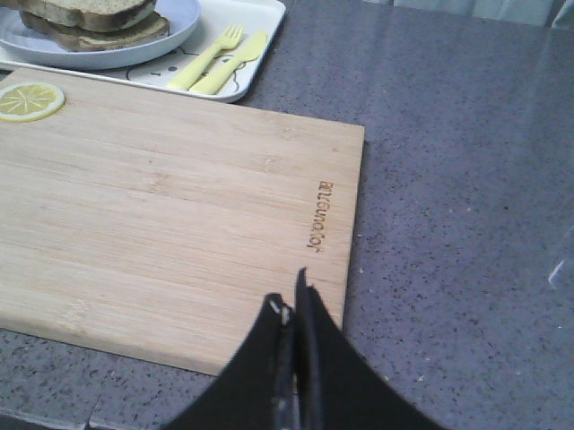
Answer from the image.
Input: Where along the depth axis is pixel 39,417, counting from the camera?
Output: Roughly 0.219m.
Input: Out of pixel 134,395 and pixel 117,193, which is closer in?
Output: The nearer one is pixel 134,395.
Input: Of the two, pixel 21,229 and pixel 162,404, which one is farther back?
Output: Pixel 21,229.
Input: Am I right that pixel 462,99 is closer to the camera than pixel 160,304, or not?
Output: no
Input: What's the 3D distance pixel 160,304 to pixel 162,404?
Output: Estimated: 0.052m.
